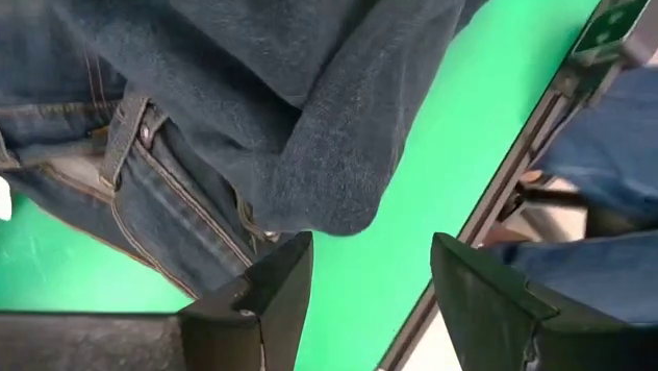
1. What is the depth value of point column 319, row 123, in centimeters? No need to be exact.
About 13 centimeters.
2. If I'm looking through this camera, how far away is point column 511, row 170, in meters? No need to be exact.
About 0.28 meters.
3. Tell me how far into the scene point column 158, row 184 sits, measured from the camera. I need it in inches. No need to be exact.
About 7 inches.
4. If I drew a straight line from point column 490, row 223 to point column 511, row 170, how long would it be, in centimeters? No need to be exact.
About 5 centimeters.
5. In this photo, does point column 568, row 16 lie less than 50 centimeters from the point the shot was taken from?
Yes.
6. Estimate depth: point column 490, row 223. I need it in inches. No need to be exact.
About 11 inches.
